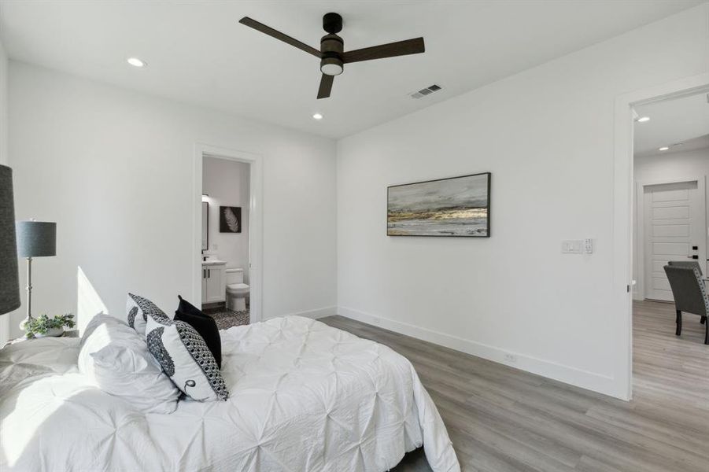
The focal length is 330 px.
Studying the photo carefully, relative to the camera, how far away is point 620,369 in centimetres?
271

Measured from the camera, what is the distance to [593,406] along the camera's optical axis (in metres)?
2.60

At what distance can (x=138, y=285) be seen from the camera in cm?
367

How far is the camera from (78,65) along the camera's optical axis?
3160 mm

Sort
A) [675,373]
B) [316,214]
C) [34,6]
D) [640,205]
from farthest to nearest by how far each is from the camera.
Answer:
[640,205] > [316,214] > [675,373] > [34,6]

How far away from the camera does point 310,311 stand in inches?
205

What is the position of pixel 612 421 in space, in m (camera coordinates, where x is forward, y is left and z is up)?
(2.39, -1.85, -1.33)

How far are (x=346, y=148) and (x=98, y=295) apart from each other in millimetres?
3791

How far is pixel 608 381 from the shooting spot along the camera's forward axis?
2.77m

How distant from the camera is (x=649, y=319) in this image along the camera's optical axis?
16.8ft

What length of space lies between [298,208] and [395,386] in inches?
142

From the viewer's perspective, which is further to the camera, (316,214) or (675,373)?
(316,214)

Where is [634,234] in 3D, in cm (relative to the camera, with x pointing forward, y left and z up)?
(670, -562, 2)

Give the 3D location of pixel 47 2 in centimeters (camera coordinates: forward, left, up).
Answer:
(232, 214, 163)

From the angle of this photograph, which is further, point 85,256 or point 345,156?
point 345,156

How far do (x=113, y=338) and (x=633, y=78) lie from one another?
397 centimetres

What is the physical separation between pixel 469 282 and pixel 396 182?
1690 millimetres

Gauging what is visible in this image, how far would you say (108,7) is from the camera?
2.38 meters

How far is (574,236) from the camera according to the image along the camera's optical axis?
9.83ft

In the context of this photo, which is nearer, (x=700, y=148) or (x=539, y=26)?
(x=539, y=26)

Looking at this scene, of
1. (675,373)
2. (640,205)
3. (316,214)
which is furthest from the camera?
(640,205)

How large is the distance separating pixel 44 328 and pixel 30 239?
63 centimetres

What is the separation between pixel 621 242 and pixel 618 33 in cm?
170
